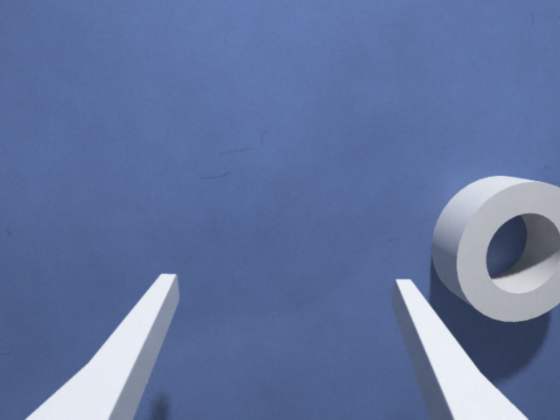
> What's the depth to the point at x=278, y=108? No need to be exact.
156 millimetres
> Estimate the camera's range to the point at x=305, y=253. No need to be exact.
168 millimetres
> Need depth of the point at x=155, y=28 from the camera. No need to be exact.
144 millimetres
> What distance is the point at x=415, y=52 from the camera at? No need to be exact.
159 millimetres
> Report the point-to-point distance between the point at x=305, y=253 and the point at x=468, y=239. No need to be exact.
61 millimetres
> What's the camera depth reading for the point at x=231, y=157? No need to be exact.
156 millimetres
